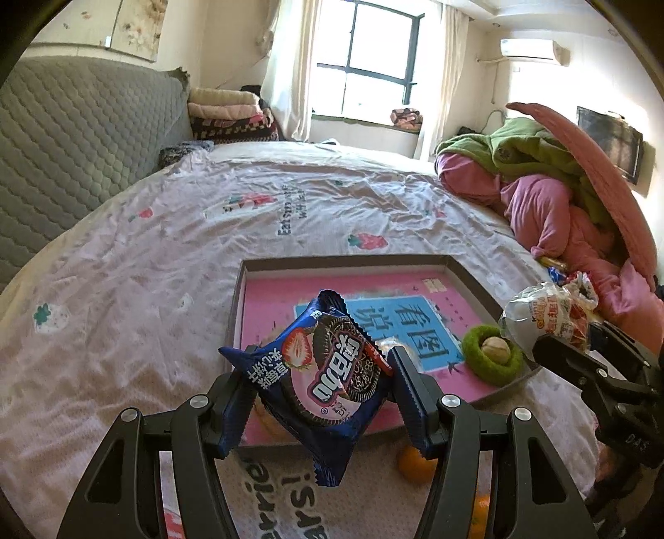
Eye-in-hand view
If you measured from the camera, how much farther would pixel (390,233) be than pixel (443,348) (cm)?
Looks like 23.0 cm.
If you measured from the camera, how much farther would pixel (219,125) be than pixel (144,290) (cm)?
Looks like 112.8 cm.
If you measured from the camera, how much farther would pixel (391,455) be than pixel (225,379) (cm)?
Looks like 7.3 cm.
Compute the depth of pixel (426,128) in camera coordinates. (Unit: cm)
The depth is 242.1 cm.
